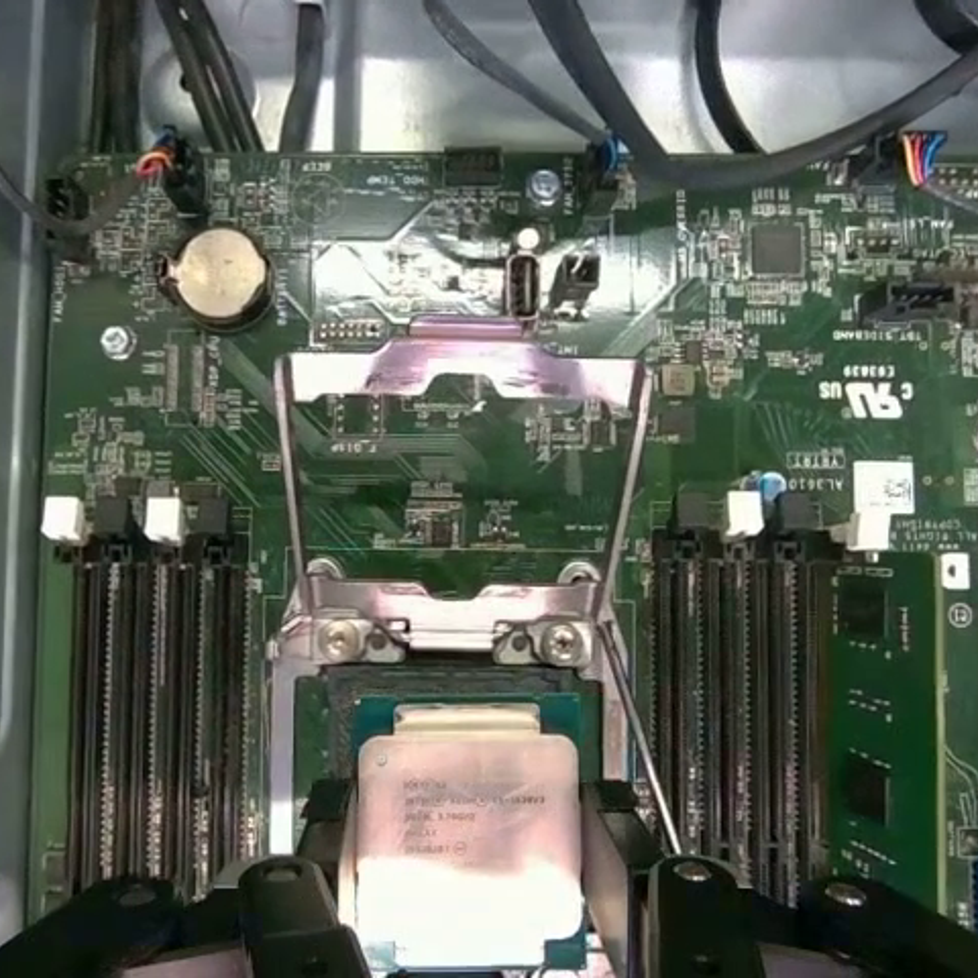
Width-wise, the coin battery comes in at 2.2 cm.
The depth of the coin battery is 17.5 cm.
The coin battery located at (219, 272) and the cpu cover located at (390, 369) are 6.4 cm apart.
